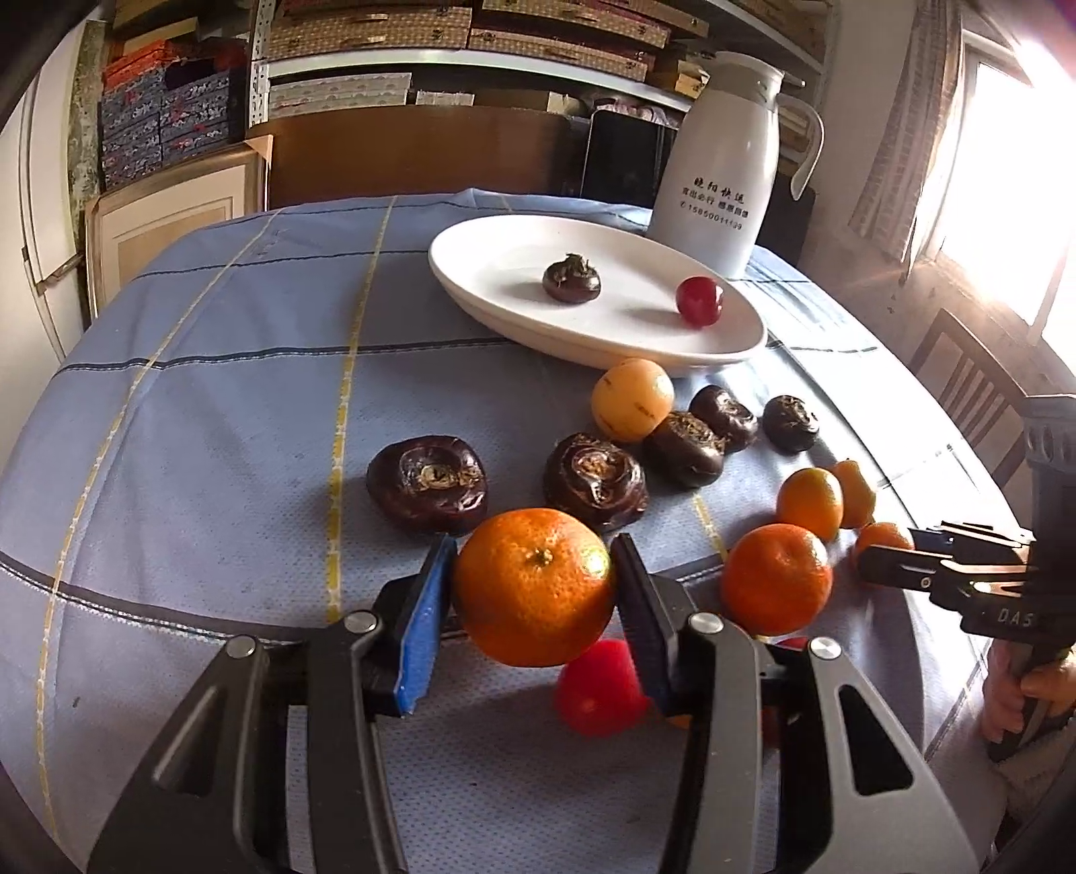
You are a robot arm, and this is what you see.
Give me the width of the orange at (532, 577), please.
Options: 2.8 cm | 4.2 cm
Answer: 4.2 cm
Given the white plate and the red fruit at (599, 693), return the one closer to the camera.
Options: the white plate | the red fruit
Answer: the red fruit
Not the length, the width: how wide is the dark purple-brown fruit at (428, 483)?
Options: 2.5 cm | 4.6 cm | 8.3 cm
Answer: 4.6 cm
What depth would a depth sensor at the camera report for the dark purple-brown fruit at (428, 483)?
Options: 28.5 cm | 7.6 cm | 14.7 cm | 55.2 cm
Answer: 14.7 cm
